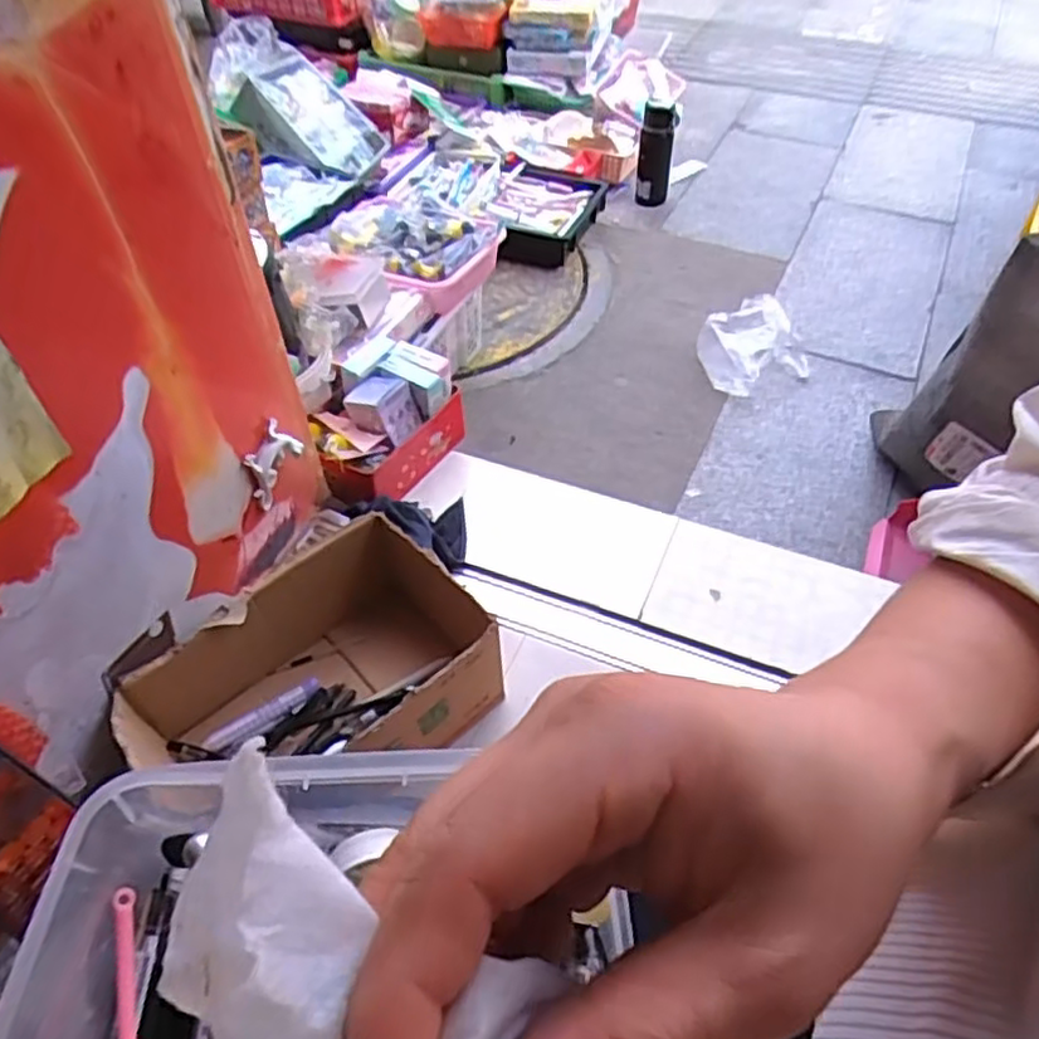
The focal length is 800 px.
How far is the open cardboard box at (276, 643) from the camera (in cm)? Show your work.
Edges: (131, 768), (433, 557)
Physical size ≈ 36.3 cm
Apparent size = √((433 - 131)² + (768 - 557)²) = 368 px
Depth = focal length · physical size / apparent size = 800 · 36.3 / 368 = 78.9 cm
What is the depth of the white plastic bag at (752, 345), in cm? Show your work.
Edges: (700, 365), (791, 326)
Physical size ≈ 17.3 cm
Apparent size = √((791 - 700)² + (365 - 326)²) = 99 px
Depth = focal length · physical size / apparent size = 800 · 17.3 / 99 = 139.8 cm
